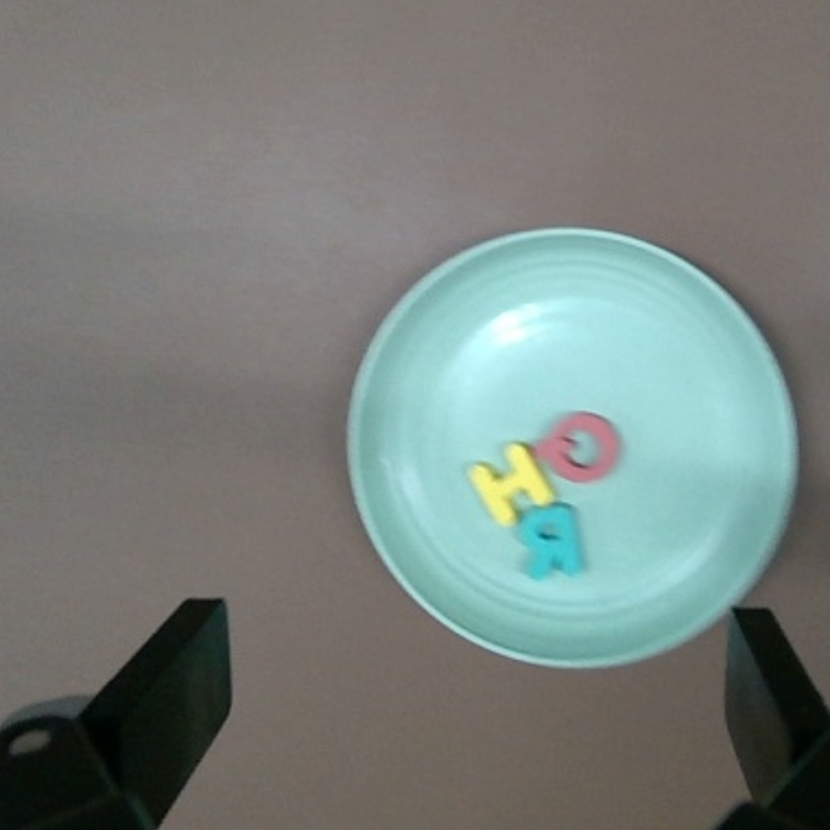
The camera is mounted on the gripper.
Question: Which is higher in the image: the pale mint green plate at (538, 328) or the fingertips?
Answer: the pale mint green plate at (538, 328)

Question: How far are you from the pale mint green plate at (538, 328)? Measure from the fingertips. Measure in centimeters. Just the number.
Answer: 24.1

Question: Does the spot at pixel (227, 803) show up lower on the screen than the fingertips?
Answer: yes

